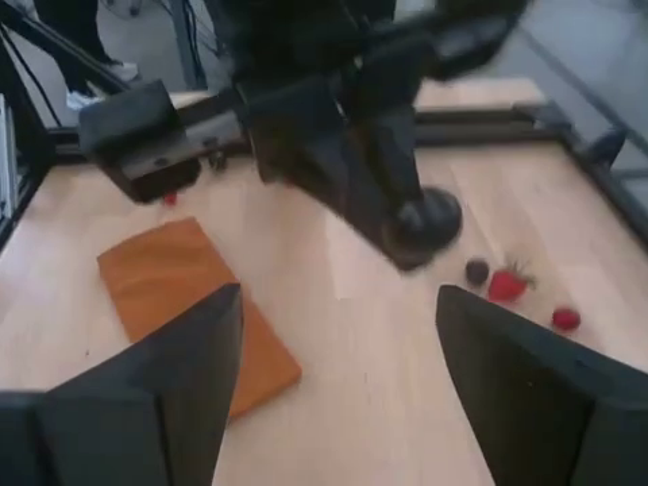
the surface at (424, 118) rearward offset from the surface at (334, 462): 31cm
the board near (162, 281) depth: 44cm
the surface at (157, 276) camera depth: 44cm
